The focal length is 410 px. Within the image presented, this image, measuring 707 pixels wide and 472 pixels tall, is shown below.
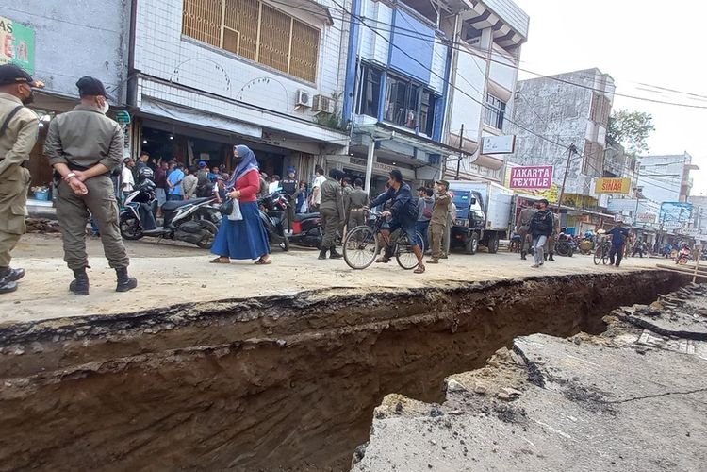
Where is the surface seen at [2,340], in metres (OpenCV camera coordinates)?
(-2.04, 0.61, 2.41)

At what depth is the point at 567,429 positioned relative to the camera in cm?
247

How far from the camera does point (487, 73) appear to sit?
18266 mm

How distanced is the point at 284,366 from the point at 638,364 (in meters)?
3.13

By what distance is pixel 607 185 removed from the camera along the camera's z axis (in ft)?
86.6

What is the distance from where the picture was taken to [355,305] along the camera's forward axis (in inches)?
161

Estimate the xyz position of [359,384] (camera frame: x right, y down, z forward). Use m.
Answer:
(0.06, 1.51, 4.23)

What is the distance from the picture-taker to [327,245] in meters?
6.72

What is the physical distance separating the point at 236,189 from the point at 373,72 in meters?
9.77

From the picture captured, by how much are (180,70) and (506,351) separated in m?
8.85

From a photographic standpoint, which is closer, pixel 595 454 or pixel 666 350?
pixel 595 454

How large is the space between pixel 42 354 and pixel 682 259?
20.2 metres

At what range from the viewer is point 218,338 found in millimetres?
3180

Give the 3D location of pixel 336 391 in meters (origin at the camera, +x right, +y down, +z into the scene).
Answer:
(-0.17, 1.51, 4.05)

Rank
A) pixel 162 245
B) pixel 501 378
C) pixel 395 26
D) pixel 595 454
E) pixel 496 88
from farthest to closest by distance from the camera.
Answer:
pixel 496 88
pixel 395 26
pixel 162 245
pixel 501 378
pixel 595 454

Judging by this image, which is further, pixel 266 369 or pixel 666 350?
pixel 666 350

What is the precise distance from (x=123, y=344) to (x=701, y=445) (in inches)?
144

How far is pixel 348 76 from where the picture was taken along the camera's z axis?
1253cm

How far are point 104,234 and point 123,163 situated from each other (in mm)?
5516

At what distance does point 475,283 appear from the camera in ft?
18.1

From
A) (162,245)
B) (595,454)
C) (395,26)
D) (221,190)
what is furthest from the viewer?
(395,26)

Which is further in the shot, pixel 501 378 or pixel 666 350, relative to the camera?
pixel 666 350

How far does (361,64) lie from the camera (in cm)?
1288
